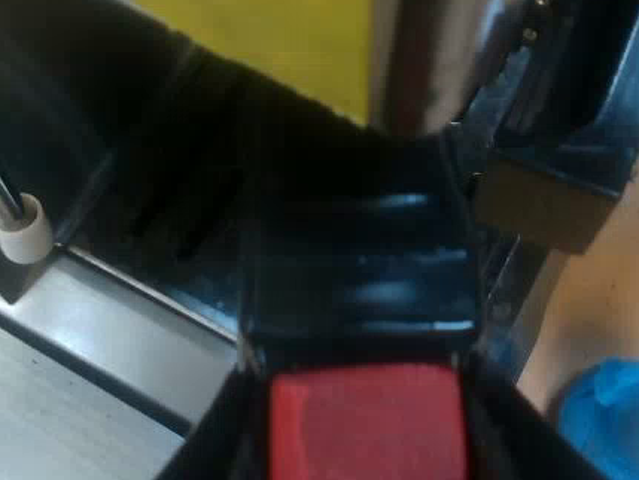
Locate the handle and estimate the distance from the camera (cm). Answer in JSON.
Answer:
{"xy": [353, 270], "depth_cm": 9.6}

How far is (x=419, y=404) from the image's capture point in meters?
0.094

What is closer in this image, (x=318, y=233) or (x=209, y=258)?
(x=318, y=233)

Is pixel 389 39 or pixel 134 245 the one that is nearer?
pixel 389 39

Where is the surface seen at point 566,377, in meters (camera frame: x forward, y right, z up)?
(0.304, 0.083, -0.046)

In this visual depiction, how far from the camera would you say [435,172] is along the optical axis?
10.3cm

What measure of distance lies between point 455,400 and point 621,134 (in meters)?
0.048

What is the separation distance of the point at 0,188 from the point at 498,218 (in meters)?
0.126

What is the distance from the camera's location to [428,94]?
7.2cm

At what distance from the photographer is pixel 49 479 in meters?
0.242

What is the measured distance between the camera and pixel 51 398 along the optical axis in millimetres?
251

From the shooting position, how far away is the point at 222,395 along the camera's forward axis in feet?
0.343

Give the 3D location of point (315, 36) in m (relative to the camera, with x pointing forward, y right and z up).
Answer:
(0.067, 0.000, 0.015)

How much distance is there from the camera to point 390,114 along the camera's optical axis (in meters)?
0.072

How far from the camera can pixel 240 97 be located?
0.929ft

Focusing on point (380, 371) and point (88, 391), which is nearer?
point (380, 371)

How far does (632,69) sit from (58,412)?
0.183 metres

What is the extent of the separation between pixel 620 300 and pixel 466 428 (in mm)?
237
